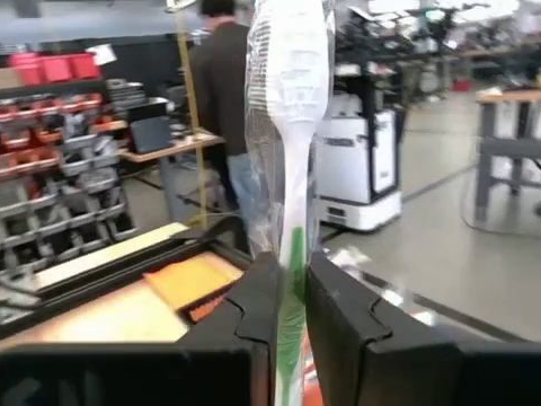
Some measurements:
Could you estimate how far the wrapped green toothbrush located at (286, 134) is from the camera? In metres, please.
0.09 meters
Quick one: depth of the point at (16, 80)? In metres, please.
1.72 meters
The point at (533, 113): less than 3 meters from camera?
yes
Looking at this photo, would you say the point at (82, 106) is nearer to the camera than the point at (490, 151)?
yes
What's the camera depth reading for the point at (356, 141)? In metres, please.
2.34 meters
What's the camera's distance to the point at (460, 188)? In metres, please.
3.05 meters
